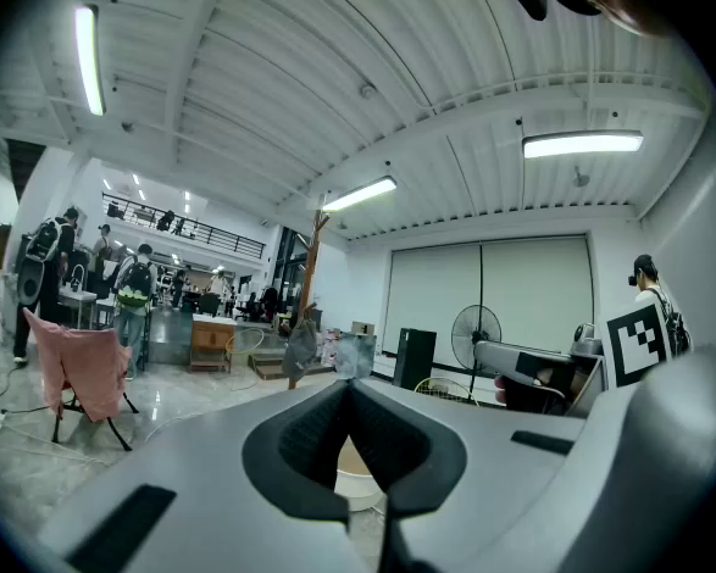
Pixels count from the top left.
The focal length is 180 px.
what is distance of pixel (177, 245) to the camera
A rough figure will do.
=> It's 5.6 m away.
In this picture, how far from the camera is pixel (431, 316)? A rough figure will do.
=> Depth: 3.5 m.
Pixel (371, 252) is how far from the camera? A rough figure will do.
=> Depth: 4.6 m.
